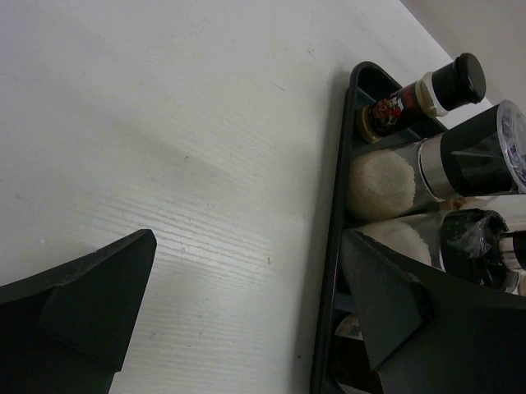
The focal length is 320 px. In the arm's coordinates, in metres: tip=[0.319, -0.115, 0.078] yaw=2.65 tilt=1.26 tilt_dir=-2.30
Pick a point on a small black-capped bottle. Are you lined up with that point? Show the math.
Small black-capped bottle: at (457, 85)
Spot straight below the gripper: (187, 253)
Offset right in the picture ≈ 0.172 m
Offset up in the picture ≈ 0.133 m
Picture right, in the arm's axes = (cos(yaw), sin(yaw)) = (cos(2.65), sin(2.65)) = (-0.882, 0.472)
Picture up, in the arm's axes = (-sin(yaw), cos(yaw)) = (-0.472, -0.882)
Move = offset right × picture right + offset up × picture up = 0.172 × (-0.882, 0.472) + 0.133 × (-0.472, -0.882) = (-0.214, -0.036) m
Goal = tip + move = (0.319, -0.115) + (-0.214, -0.036) = (0.105, -0.151) m
Length of the move = √((-0.214)² + (-0.036)²) = 0.217 m
Lined up (within 0.02 m)? 0.217 ≥ 0.02, so no
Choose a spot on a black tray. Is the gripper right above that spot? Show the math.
Black tray: at (371, 84)
Spot straight below the gripper: (187, 253)
Offset right in the picture ≈ 0.188 m
Offset up in the picture ≈ 0.193 m
Picture right, in the arm's axes = (cos(yaw), sin(yaw)) = (cos(2.65), sin(2.65)) = (-0.882, 0.472)
Picture up, in the arm's axes = (-sin(yaw), cos(yaw)) = (-0.472, -0.882)
Move = offset right × picture right + offset up × picture up = 0.188 × (-0.882, 0.472) + 0.193 × (-0.472, -0.882) = (-0.257, -0.081) m
Goal = tip + move = (0.319, -0.115) + (-0.257, -0.081) = (0.062, -0.196) m
Length of the move = √((-0.257)² + (-0.081)²) = 0.269 m
Lined up (within 0.02 m)? 0.269 ≥ 0.02, so no
